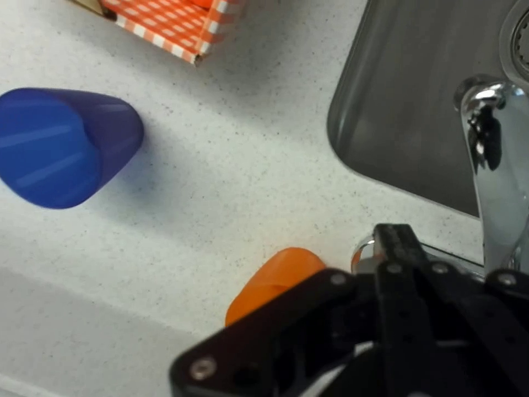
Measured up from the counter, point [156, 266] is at 0 inches.
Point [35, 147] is 2 inches above the counter.
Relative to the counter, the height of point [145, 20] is 4 inches.
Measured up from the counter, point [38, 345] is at 3 inches.
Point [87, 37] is 0 inches above the counter.
